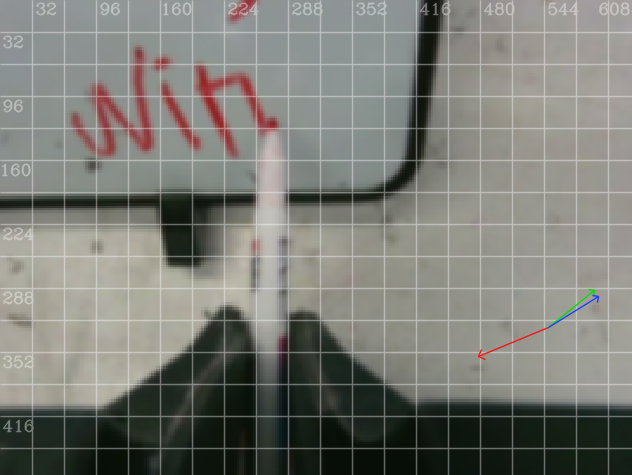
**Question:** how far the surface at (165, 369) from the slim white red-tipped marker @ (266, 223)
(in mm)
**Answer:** approximately 57 millimetres

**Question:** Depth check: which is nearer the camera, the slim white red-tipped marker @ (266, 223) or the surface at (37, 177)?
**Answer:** the slim white red-tipped marker @ (266, 223)

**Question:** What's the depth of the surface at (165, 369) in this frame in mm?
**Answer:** approximately 93 millimetres

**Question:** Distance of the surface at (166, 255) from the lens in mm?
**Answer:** approximately 195 millimetres

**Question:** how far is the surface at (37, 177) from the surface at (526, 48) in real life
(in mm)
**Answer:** approximately 205 millimetres

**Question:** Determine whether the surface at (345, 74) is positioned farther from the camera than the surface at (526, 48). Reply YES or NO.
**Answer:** NO

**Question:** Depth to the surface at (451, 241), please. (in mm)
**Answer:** approximately 215 millimetres

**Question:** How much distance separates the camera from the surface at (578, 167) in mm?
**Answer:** approximately 220 millimetres

